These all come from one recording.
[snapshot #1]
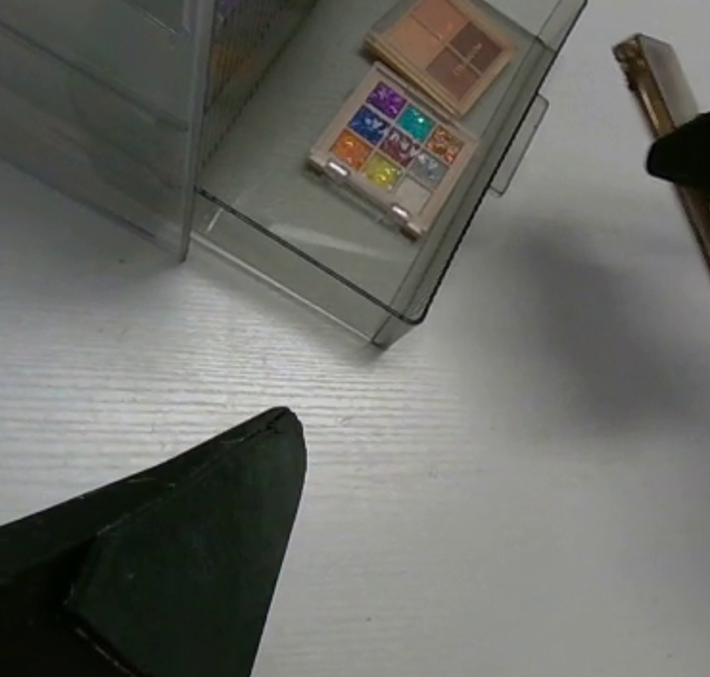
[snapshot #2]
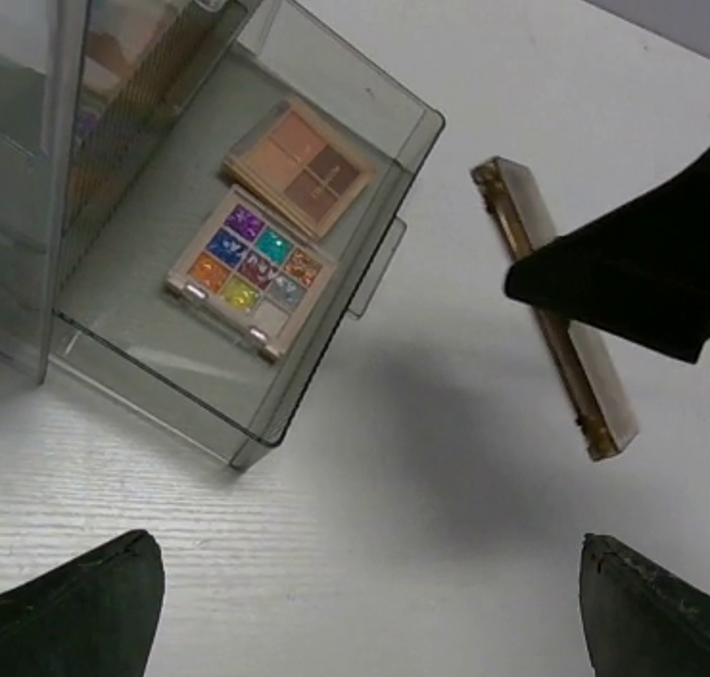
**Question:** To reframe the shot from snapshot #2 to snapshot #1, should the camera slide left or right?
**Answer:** Left.

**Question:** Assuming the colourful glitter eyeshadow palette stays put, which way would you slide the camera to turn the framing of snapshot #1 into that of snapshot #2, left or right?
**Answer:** Right.

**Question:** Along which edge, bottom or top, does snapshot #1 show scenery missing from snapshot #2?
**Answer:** Bottom.

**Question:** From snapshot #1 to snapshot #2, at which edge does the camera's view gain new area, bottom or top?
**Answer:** Top.

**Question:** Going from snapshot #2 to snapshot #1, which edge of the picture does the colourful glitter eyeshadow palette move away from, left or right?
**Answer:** Left.

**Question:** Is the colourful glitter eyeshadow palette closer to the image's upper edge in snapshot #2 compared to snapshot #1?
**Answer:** No.

